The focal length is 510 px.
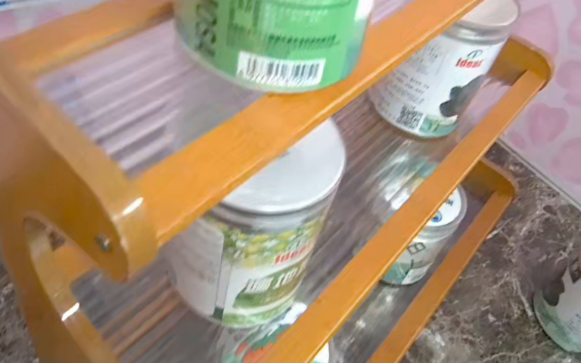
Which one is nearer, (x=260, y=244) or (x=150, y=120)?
(x=150, y=120)

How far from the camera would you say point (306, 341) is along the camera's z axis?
11.20 inches

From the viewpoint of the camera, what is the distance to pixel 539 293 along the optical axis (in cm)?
53.2

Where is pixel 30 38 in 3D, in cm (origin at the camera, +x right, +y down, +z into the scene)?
(-10.2, -5.2, 19.4)

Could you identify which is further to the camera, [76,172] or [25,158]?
[25,158]

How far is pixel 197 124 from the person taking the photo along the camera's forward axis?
183 millimetres

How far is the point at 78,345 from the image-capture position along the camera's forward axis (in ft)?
0.77

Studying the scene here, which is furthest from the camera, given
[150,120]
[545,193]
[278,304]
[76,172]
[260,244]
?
[545,193]

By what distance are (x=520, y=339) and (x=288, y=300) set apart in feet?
1.07

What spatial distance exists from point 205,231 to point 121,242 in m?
0.10

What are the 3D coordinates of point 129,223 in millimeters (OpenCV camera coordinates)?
(-45, 11, 137)

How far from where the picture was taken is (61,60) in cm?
19.2

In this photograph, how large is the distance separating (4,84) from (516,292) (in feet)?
1.74

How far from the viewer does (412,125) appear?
42.0cm

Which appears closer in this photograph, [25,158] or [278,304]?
[25,158]

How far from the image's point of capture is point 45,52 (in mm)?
190

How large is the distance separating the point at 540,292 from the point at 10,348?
1.647 feet

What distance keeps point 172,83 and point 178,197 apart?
53mm

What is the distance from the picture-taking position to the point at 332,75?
7.88 inches

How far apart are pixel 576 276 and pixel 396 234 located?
240 mm

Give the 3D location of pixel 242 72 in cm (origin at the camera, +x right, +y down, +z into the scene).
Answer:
(-1.9, -3.8, 19.1)

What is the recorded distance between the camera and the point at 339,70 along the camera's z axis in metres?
0.20

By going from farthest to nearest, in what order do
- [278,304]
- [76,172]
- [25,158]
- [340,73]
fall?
[278,304], [340,73], [25,158], [76,172]
